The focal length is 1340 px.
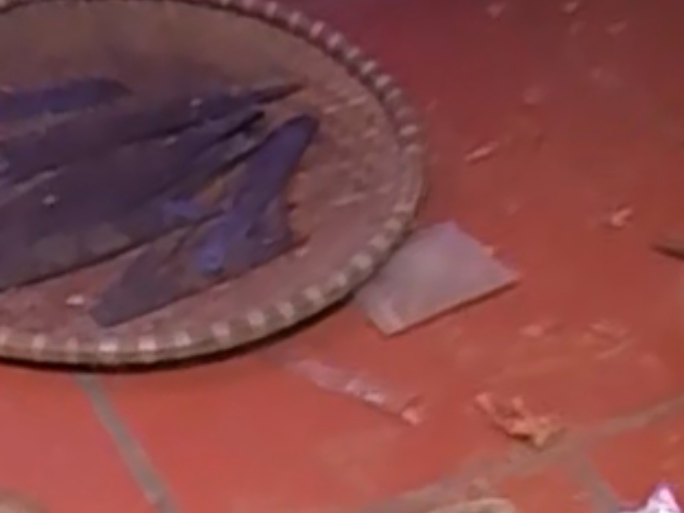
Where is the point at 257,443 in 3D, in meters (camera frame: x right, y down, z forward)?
(-0.039, 0.087, 0.626)

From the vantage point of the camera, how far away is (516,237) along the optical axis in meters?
0.750

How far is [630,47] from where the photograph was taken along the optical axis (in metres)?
0.892

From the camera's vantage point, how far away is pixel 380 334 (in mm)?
681

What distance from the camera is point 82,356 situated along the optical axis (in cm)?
62.8

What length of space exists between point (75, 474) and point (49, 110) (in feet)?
0.909

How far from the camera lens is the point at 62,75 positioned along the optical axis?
81.1 centimetres

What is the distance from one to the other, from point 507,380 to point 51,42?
363mm

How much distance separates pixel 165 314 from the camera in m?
0.668

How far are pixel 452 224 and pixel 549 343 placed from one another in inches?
3.43

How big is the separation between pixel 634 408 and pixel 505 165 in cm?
18.5

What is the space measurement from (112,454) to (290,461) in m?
0.082

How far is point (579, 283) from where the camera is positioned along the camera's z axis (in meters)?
0.725

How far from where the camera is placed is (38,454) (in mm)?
600

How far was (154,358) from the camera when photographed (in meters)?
0.633

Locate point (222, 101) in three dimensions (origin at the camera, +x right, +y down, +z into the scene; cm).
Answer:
(-7.1, -9.1, 80.1)

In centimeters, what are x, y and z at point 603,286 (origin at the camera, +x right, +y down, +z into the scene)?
(13.1, 1.6, 72.7)

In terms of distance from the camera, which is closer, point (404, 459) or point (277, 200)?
point (404, 459)

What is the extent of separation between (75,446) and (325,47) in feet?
1.083

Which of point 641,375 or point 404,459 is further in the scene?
point 641,375
